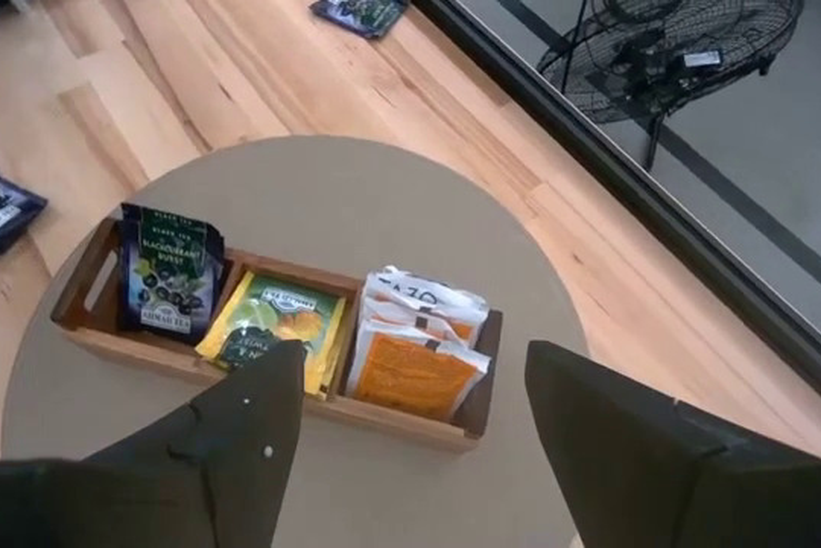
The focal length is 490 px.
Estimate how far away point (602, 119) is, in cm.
131.7
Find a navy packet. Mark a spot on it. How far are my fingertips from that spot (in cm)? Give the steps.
Where the fingertips would meet: at (422, 361), depth ≈ 10.9 cm
Navy packet: at (172, 273), depth ≈ 29.8 cm
Forward = object depth − fingertip depth = 29.8 − 10.9 = 18.9 cm
Right of the fingertips ≈ -13.3 cm
Down from the fingertips ≈ -2.1 cm
Total distance = √(forward² + right² + down²) = √(18.9² + (-13.3)² + (-2.1)²) = 23.2 cm
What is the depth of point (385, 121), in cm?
41.3
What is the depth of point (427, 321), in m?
0.264
